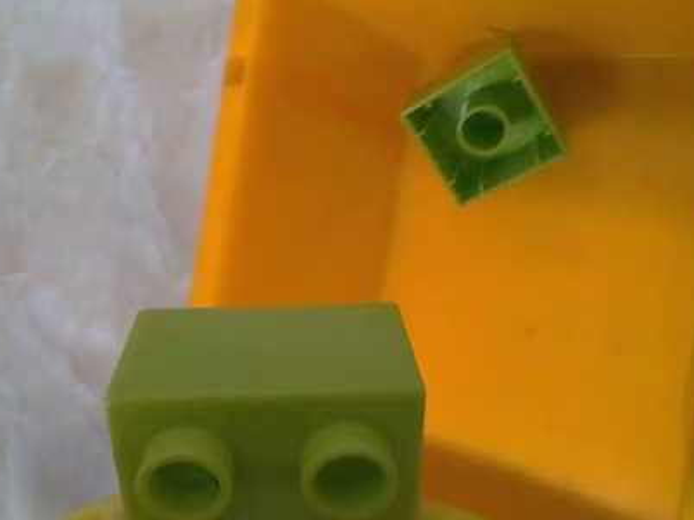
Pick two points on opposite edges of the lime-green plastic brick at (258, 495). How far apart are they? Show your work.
Actual size ≈ 3.1 cm
Opposite edges: (121, 495), (416, 495)
Apparent size = 416 - 121 = 295 px
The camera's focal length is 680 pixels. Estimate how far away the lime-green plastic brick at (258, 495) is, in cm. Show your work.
Depth = focal length · actual size / apparent size = 680 · 3.1 / 295 = 7.1 cm
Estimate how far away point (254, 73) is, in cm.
15.8
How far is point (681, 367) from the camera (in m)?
0.17
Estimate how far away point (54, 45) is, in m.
0.34
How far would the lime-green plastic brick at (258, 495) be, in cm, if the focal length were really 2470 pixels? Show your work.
Depth = focal length · actual size / apparent size = 2470 · 3.1 / 295 = 26.0 cm
